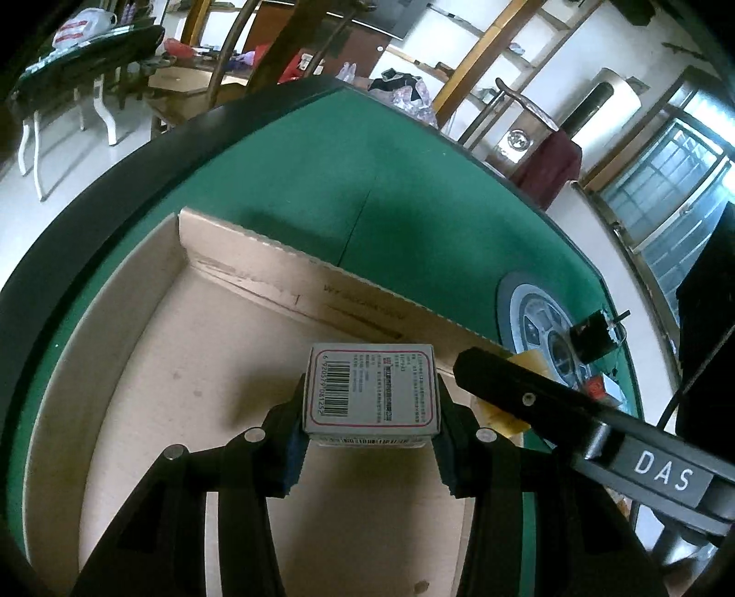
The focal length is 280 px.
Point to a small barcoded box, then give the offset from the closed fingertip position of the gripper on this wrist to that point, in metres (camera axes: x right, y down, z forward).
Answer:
(371, 390), offset (0.002, -0.009, -0.040)

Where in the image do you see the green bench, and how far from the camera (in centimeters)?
[368, 183], 23.0 centimeters

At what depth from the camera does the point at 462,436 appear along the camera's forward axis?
76 mm

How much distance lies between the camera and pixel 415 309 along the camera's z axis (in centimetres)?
12.7

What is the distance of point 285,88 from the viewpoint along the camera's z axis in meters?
0.281

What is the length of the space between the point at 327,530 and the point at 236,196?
193 millimetres

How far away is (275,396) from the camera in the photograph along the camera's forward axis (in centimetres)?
11.6

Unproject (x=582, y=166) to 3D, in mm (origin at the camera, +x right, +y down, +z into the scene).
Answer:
(1480, -1002, 1318)

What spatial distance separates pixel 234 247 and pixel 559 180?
1.261 meters

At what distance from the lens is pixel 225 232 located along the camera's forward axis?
10.5 centimetres

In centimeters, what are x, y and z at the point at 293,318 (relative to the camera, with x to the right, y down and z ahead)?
(-3.6, 0.3, 13.6)

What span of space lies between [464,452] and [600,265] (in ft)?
5.579

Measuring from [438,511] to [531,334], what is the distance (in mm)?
186

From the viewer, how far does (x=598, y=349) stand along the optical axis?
10.09 inches

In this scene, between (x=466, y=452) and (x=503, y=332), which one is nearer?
(x=466, y=452)

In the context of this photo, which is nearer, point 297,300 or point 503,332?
point 297,300

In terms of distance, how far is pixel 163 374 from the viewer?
9.6 cm

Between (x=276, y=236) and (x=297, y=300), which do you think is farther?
(x=276, y=236)

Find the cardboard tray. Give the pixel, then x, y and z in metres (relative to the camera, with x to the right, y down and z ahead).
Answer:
(138, 367), at (-0.100, 0.024, 0.091)

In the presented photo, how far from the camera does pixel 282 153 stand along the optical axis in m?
0.202
